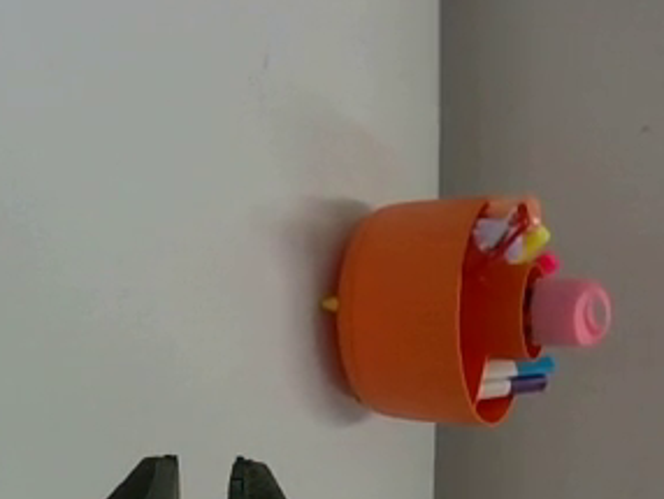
### Pixel column 393, row 395 or pixel column 537, row 117: which one is nearer the camera? Return JSON.
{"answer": "pixel column 393, row 395"}

### Distance of pixel column 193, row 170 from the lens? [inches] Return JSON.
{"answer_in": 18.4}

### Which one's nearer, pixel column 351, row 175 or pixel column 444, row 284? Return JSON.
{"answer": "pixel column 444, row 284"}

### If I drew a straight line from pixel column 393, row 395 to pixel column 351, row 175, how long would it be? [inches] Return JSON.
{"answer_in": 6.1}

### What depth does the camera see pixel column 24, row 393 at? [inches] Return JSON.
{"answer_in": 14.0}

### What distance is pixel column 349, row 93 from the camera at? [inches] Return JSON.
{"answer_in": 24.9}

